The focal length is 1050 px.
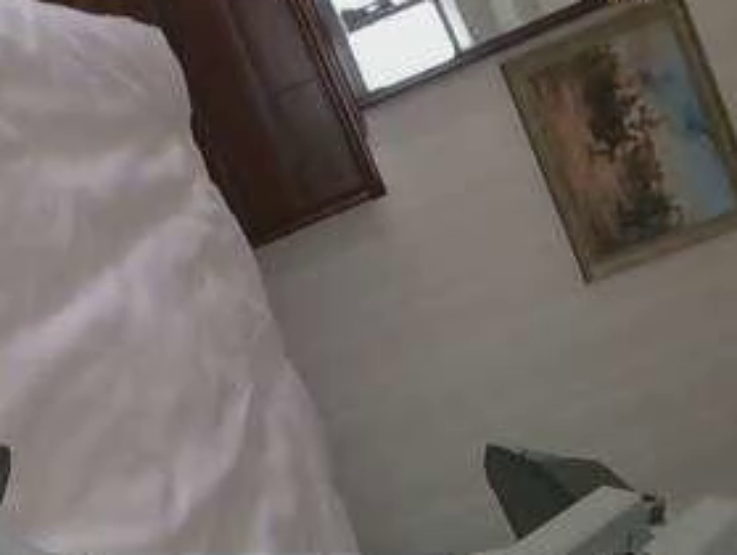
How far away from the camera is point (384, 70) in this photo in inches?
134.73

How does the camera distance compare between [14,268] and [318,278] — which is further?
[318,278]

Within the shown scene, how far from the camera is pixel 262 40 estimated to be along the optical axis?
295.3 centimetres

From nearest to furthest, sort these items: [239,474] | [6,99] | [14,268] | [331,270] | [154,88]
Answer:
[14,268] → [6,99] → [239,474] → [154,88] → [331,270]

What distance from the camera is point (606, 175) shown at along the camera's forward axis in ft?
11.69

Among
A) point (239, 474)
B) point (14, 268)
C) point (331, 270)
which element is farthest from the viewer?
point (331, 270)

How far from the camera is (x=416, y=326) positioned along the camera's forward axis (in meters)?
3.63

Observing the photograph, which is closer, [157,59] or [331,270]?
[157,59]

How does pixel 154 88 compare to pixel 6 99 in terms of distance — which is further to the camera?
pixel 154 88

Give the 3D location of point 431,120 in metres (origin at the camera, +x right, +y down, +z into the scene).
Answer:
(0.200, -0.520, 3.496)

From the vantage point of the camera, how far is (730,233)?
363.4cm

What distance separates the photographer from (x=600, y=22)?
3449mm

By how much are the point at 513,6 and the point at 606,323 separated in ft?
3.60

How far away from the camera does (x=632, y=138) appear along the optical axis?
3542 mm

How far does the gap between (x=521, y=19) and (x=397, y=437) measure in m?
1.46

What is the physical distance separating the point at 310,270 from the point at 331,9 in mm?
874

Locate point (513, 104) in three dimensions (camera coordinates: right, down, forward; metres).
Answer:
(0.462, -0.568, 3.498)

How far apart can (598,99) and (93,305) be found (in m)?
2.98

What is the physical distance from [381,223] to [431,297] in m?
0.30

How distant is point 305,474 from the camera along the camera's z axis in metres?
1.40

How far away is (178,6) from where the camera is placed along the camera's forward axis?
291.6 centimetres

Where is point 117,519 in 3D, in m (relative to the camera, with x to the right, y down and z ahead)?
(-0.157, 0.151, 0.644)

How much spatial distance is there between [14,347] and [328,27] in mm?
2920
